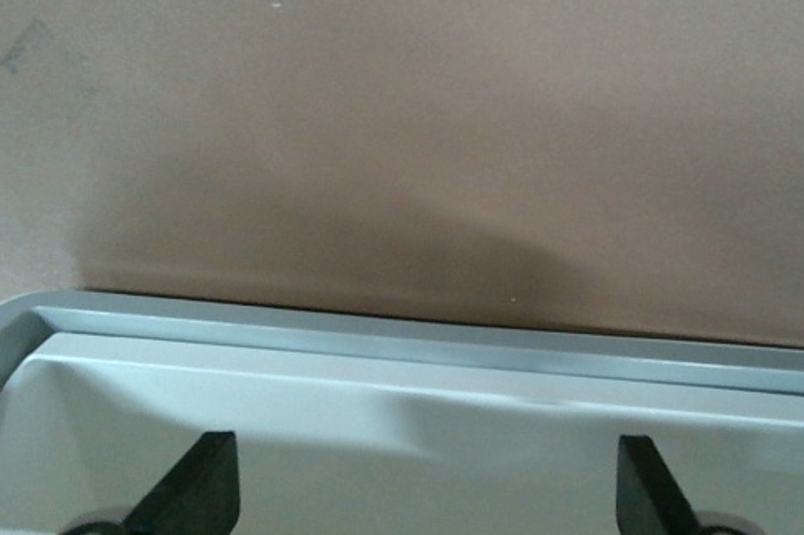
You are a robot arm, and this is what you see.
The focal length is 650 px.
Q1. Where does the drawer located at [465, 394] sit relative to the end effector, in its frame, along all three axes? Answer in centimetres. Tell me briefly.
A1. You'd move 1.0 centimeters right, 1.3 centimeters up and 1.8 centimeters forward.

